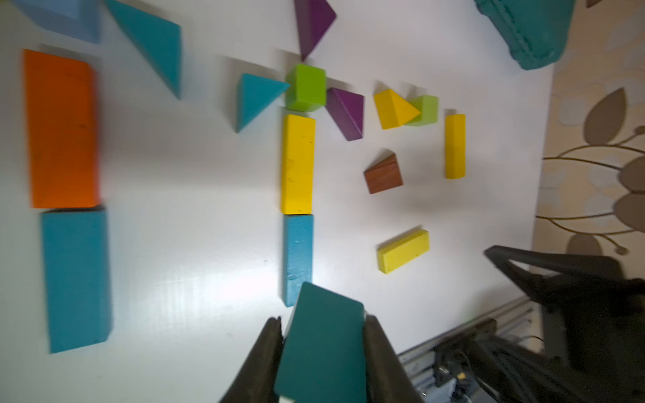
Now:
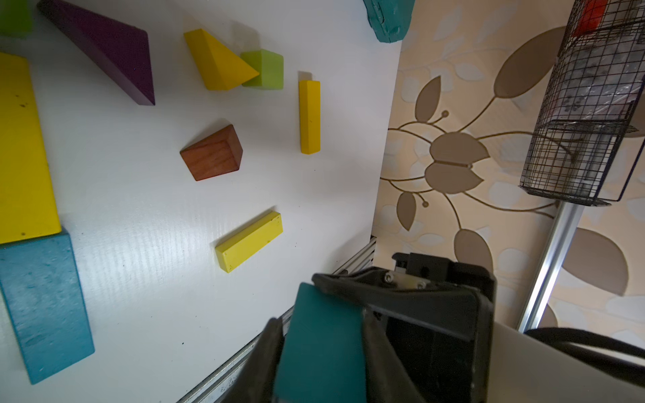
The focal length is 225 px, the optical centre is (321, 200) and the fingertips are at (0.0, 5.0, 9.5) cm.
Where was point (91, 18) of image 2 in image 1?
[345, 93]
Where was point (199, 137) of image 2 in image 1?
[375, 161]
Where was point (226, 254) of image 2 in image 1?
[386, 257]
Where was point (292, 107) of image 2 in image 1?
[440, 138]
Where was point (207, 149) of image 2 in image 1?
[382, 169]
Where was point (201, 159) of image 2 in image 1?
[377, 177]
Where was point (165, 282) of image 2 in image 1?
[348, 266]
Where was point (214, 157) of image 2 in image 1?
[386, 175]
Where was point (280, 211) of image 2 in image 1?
[427, 229]
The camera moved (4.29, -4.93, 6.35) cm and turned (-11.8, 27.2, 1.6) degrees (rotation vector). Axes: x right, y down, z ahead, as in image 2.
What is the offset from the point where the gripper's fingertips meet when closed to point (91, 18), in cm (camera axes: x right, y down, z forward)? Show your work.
In image 1: (345, 93)
Lens distortion: small
With the camera's turn undone = (345, 93) rotated by (11.8, -27.2, -1.6) degrees = (225, 18)
Shift in x = 225 - 91 = 134 px
Pixels from centre = 225 - 321 = -96 px
Depth = (focal length * move right - pixels from centre * move ahead) / shift = (225 * 4.29 - (-96) * 6.35) / 134 = (965.25 - (-609.6)) / 134 = 1574.85 / 134 = 11.8 cm
Right of the camera: about -12.1 cm
Down from the camera: about -8.9 cm
Offset = (right, down, depth) - fingertips = (-12.1, -8.9, 11.8) - (0.0, 5.0, 9.5) = (-12.1, -13.9, 2.3) cm
Would closing now pinch that exact spot? no
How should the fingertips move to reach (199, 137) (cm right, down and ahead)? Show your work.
In image 1: (375, 161)
Lens distortion: small
With the camera's turn undone = (375, 161) rotated by (11.8, -27.2, -1.6) degrees = (264, 110)
Shift in x = 264 - 199 = 65 px
Pixels from centre = 264 - 321 = -57 px
Depth = (focal length * move right - pixels from centre * move ahead) / shift = (225 * 4.29 - (-57) * 6.35) / 65 = (965.25 - (-361.95)) / 65 = 1327.2 / 65 = 20.4 cm
Right of the camera: about -11.1 cm
Down from the camera: about -5.4 cm
Offset = (right, down, depth) - fingertips = (-11.1, -5.4, 20.4) - (0.0, 5.0, 9.5) = (-11.1, -10.4, 10.9) cm
Would closing now pinch that exact spot? no
